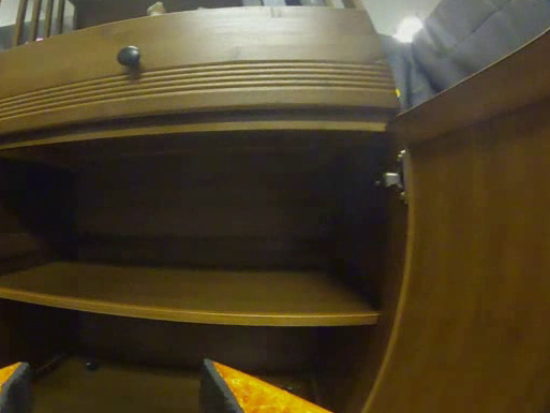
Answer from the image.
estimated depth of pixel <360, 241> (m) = 0.487
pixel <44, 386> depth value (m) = 0.481
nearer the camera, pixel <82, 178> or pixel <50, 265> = pixel <50, 265>
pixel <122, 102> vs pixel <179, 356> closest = pixel <122, 102>
